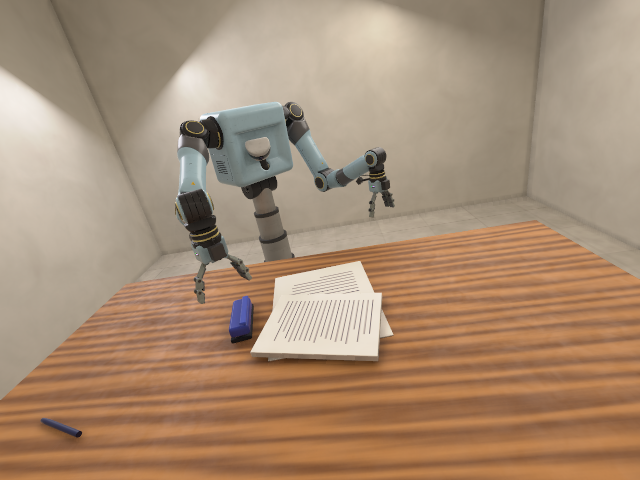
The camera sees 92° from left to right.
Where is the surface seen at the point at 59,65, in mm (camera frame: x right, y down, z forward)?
(-2154, -1443, 2552)

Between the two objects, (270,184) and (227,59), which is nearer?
(270,184)

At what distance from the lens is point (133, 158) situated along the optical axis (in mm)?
3090

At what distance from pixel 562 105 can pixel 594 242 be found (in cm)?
114.5

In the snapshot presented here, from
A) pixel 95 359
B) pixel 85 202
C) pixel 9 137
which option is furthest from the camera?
pixel 85 202

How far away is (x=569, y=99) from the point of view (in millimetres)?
2420

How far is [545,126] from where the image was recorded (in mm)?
2738

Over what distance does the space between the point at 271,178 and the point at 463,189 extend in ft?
7.997

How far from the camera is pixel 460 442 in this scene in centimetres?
48.8

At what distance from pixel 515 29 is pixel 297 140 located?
247.5 centimetres

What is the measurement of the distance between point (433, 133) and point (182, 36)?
7.870ft

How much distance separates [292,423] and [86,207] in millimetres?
2852

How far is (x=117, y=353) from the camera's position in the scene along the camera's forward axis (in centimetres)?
85.2

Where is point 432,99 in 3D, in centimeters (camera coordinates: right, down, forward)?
(102.9, -128.6, 282.5)

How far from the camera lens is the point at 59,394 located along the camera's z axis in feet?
2.455

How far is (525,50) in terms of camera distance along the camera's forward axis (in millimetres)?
2655

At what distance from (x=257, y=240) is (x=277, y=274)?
239.6 centimetres

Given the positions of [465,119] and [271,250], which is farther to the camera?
[465,119]

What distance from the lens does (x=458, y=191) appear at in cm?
317.5

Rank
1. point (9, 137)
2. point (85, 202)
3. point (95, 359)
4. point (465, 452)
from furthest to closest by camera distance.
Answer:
point (85, 202) → point (9, 137) → point (95, 359) → point (465, 452)

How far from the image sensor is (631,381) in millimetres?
526

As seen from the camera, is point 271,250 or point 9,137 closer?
point 271,250

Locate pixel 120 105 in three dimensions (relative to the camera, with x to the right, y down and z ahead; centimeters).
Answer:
(-186.7, -125.9, 288.9)
